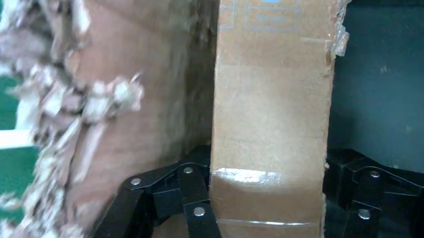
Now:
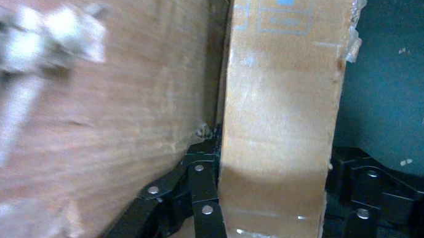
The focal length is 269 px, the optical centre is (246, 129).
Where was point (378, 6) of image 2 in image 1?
[361, 32]
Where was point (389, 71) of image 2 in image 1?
[375, 87]
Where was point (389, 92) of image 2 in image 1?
[376, 106]
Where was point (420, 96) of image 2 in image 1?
[402, 108]
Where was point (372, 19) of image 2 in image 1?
[356, 43]
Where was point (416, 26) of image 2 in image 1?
[395, 48]
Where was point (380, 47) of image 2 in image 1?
[365, 66]
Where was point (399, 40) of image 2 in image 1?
[381, 60]
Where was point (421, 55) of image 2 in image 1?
[401, 73]
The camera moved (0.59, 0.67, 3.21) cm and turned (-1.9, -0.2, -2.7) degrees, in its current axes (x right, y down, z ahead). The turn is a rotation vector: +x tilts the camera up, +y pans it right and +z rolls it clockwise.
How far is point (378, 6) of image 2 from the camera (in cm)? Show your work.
Same point in image 1: (361, 32)
Lens distortion: small
With the camera's turn undone = (361, 32) rotated by (1.9, 0.2, 2.7) degrees = (368, 27)
Parallax in y = 27 - 6 = 21 px
Pixels from centre = 27 - 129 = -102 px
Depth = (focal length * move down - pixels from centre * move ahead) / parallax = (269 * 0.67 - (-102) * 3.21) / 21 = (180.23 - (-327.42)) / 21 = 507.65 / 21 = 24.2 cm
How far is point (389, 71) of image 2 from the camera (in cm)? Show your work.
Same point in image 1: (375, 87)
Lens distortion: small
With the camera's turn undone = (375, 87) rotated by (1.9, 0.2, 2.7) degrees = (379, 84)
Parallax in y = 84 - 71 = 13 px
Pixels from centre = 84 - 129 = -45 px
Depth = (focal length * move down - pixels from centre * move ahead) / parallax = (269 * 0.67 - (-45) * 3.21) / 13 = (180.23 - (-144.45)) / 13 = 324.68 / 13 = 25.0 cm
